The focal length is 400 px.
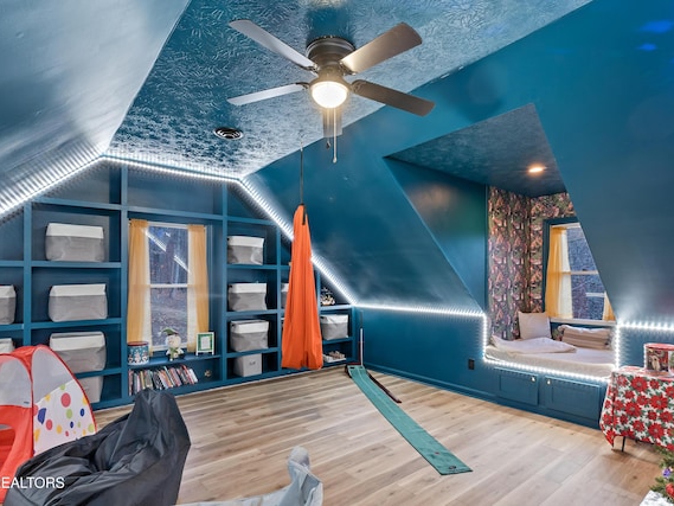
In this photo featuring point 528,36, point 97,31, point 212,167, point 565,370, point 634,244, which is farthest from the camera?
point 212,167

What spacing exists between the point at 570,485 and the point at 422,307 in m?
2.71

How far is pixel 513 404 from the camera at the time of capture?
158 inches

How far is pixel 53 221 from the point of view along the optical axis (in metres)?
3.98

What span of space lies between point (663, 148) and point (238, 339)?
425 centimetres

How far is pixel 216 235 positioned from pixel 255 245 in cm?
49

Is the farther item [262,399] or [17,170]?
[262,399]

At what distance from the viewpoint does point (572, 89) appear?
91.4 inches

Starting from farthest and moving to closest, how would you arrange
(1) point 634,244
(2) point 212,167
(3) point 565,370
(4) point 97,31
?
1. (2) point 212,167
2. (3) point 565,370
3. (1) point 634,244
4. (4) point 97,31

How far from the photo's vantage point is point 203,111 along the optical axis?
3.04 meters

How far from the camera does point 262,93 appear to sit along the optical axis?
2241mm

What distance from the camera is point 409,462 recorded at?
9.28 feet

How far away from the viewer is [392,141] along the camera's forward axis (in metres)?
3.33

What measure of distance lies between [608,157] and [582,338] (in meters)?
2.80

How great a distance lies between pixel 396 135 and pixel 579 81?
1.34 metres

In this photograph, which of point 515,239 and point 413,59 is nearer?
point 413,59

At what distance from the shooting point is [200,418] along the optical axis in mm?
3693

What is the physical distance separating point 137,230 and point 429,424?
3.63 meters

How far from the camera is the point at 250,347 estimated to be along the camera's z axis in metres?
4.79

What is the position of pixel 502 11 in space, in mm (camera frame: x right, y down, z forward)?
(843, -1229, 2015)

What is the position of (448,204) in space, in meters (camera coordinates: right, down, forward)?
(1.17, -0.51, 4.17)

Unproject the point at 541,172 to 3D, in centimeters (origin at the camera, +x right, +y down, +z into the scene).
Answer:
(211, -83, 408)

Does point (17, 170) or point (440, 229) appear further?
point (440, 229)
